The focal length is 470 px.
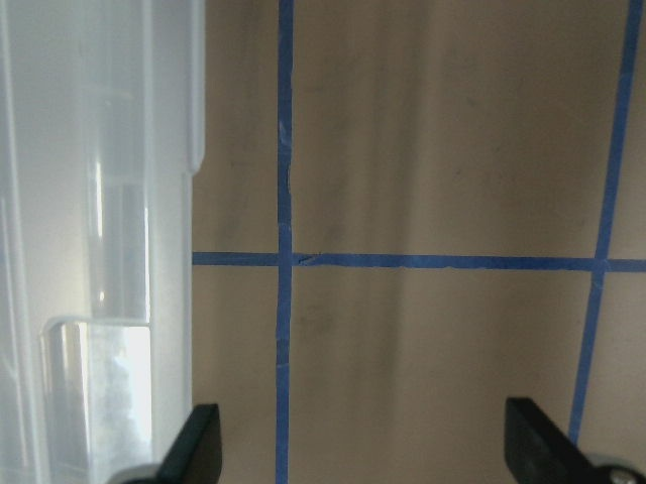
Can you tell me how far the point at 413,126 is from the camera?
32.4cm

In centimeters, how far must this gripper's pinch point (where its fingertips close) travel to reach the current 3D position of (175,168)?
12.4

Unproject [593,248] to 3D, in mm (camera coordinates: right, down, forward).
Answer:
(200, 4, 348)

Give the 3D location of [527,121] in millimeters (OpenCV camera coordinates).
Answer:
(142, -85, 327)

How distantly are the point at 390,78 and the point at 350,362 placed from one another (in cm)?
20.9

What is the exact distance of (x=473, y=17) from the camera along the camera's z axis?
311 millimetres

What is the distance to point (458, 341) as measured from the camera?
0.359 metres

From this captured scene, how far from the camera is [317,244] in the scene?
339 mm

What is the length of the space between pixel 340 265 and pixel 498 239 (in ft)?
0.384

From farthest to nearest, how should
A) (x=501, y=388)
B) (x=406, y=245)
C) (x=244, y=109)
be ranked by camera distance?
1. (x=501, y=388)
2. (x=406, y=245)
3. (x=244, y=109)

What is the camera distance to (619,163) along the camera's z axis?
1.100ft

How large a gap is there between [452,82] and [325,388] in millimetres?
243

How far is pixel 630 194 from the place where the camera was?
1.116ft

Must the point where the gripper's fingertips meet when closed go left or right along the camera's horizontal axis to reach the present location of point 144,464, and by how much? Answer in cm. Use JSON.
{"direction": "left", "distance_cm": 9.3}

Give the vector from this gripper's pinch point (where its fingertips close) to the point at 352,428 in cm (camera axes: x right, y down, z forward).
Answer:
(1.0, 8.9, 21.1)

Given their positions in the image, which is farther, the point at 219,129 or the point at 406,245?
the point at 406,245

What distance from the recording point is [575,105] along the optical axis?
326 mm

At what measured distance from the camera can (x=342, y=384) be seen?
0.363 m

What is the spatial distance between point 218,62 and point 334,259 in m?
0.156

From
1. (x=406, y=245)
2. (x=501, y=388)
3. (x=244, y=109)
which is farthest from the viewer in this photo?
(x=501, y=388)

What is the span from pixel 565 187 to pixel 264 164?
216 millimetres

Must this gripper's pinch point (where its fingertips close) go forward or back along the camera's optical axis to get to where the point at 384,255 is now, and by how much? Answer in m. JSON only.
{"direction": "forward", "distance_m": 0.183}

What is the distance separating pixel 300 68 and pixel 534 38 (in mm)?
159

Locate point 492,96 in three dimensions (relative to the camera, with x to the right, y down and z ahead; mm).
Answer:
(115, -101, 322)

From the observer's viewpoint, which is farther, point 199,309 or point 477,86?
point 199,309

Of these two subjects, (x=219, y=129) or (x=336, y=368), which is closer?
(x=219, y=129)

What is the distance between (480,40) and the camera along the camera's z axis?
1.030 ft
